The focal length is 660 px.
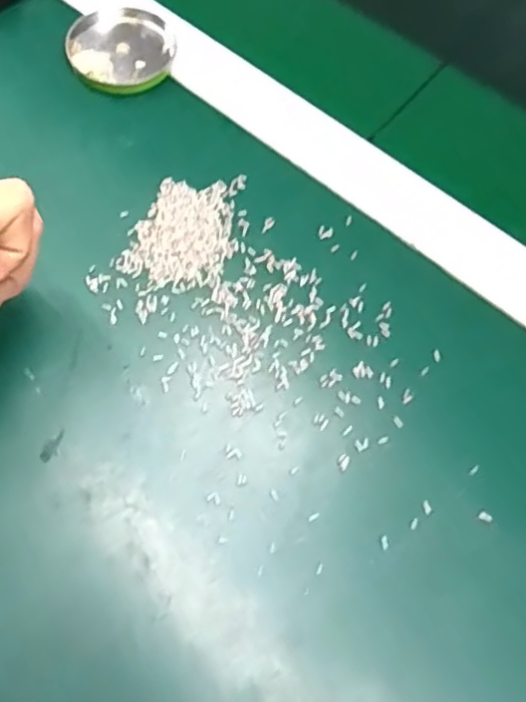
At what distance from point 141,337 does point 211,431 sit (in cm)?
5.4

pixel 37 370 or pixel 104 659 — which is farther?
pixel 37 370

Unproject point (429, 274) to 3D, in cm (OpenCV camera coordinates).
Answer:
(8.4, -4.1, 34.4)

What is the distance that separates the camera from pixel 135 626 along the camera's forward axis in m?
0.272

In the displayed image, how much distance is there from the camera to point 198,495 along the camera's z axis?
292 mm

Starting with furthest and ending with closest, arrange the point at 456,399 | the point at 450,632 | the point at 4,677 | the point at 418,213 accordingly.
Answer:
the point at 418,213, the point at 456,399, the point at 450,632, the point at 4,677

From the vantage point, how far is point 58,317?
307mm

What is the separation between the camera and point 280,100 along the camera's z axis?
0.376 m

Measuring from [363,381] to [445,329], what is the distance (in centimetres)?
5.1

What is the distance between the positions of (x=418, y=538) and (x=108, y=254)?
18.9cm

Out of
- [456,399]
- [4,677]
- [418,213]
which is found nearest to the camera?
[4,677]

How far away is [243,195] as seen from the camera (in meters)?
0.345

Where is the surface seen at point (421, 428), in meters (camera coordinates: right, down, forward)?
(0.070, 0.032, 0.316)

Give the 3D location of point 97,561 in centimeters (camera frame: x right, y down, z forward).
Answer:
(-6.8, 8.3, 27.8)

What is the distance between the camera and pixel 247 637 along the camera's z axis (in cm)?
27.7

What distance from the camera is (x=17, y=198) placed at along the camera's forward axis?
22.2 cm

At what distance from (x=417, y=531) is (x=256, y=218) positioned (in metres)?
0.163

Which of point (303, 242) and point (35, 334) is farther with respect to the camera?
point (303, 242)

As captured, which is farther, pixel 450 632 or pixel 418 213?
pixel 418 213

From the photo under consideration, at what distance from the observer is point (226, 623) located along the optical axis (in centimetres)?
27.7

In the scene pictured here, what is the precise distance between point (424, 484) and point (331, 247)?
0.391 feet

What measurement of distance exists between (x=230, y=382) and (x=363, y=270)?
9.1 centimetres

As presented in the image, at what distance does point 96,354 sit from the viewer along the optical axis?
30.4 centimetres
